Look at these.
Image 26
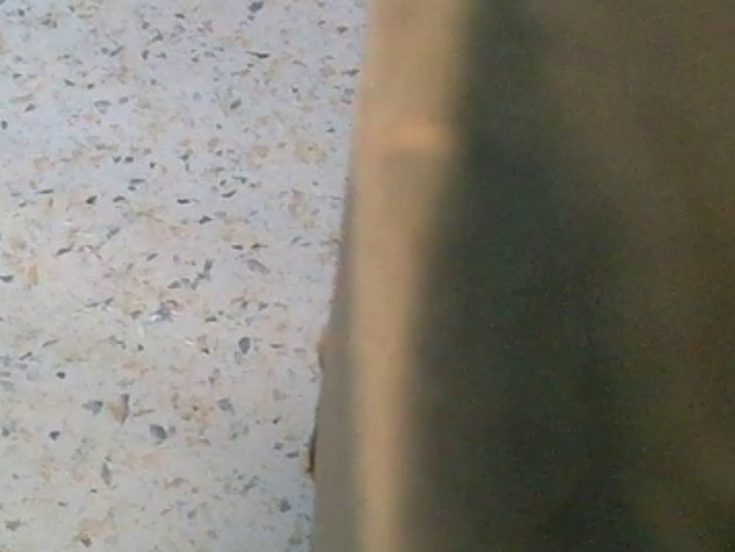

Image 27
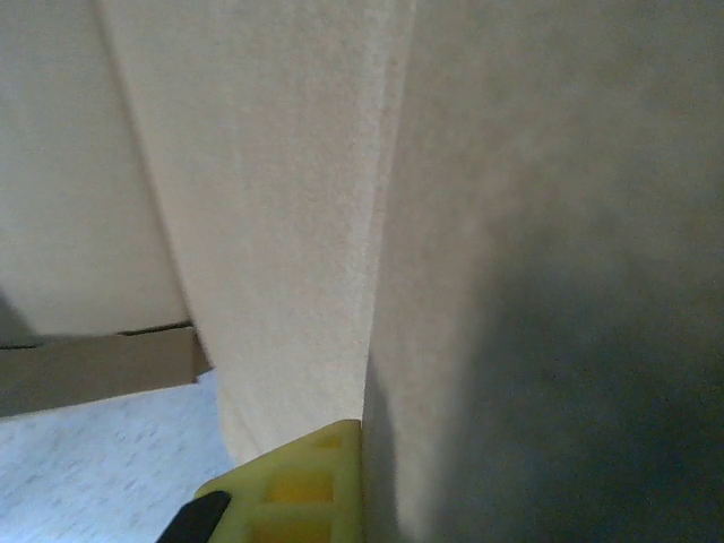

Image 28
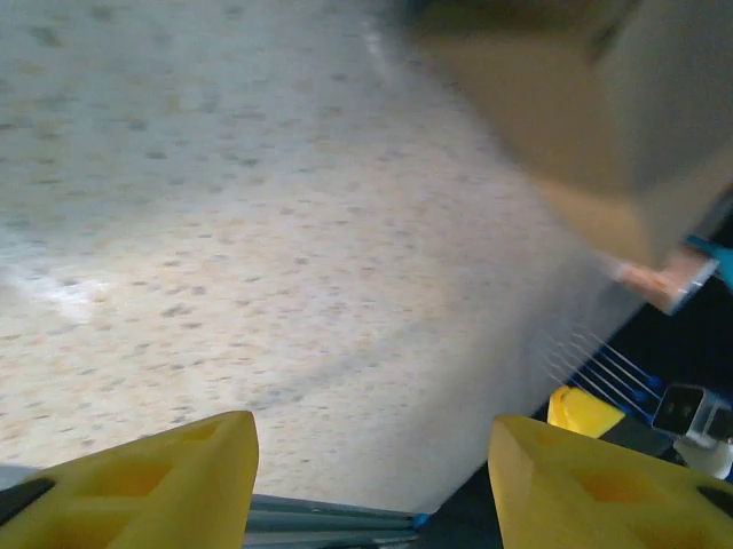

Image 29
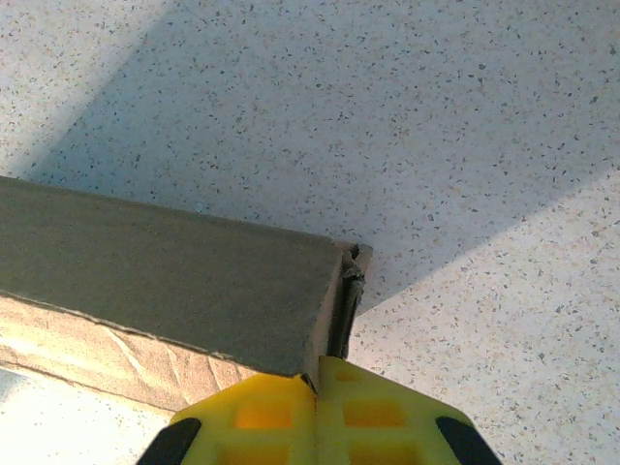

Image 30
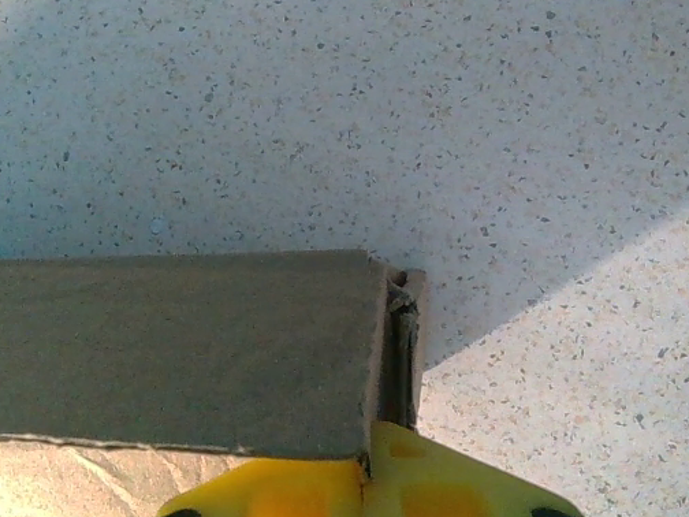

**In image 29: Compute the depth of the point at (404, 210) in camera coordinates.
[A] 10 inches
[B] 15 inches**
A

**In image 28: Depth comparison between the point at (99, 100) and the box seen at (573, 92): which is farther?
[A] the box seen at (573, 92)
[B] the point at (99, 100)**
A

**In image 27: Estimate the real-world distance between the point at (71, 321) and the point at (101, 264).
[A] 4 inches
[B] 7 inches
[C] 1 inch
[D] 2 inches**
D

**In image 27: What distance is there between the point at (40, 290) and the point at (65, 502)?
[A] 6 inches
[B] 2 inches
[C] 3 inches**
A

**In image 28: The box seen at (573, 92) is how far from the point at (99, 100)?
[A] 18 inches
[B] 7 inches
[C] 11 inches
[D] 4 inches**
D

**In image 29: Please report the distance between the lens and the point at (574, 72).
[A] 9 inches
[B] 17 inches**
A

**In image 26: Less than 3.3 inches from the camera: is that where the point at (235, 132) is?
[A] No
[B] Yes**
A

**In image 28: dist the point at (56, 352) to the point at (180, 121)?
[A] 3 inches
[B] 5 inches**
A

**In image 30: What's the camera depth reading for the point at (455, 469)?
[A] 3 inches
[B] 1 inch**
A

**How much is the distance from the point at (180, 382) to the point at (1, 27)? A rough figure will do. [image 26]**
4 inches

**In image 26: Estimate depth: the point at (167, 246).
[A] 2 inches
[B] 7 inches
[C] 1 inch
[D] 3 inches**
B

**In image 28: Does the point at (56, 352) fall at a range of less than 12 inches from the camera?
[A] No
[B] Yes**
B

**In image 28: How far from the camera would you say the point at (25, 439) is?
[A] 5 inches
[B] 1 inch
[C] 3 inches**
A

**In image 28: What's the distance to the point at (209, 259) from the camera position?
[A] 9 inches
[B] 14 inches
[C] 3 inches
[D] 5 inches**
D

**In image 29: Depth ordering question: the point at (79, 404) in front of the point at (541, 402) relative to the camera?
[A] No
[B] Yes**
A

